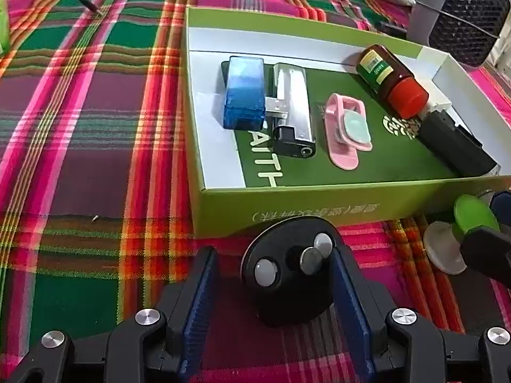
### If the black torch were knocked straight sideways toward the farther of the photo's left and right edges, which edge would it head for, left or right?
Left.

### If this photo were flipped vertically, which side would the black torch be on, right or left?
Right.

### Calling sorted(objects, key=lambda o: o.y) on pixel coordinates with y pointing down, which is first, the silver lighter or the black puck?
The silver lighter.

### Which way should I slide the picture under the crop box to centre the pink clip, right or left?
Left.

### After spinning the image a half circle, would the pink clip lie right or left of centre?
Left.

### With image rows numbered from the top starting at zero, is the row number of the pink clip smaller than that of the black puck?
Yes.

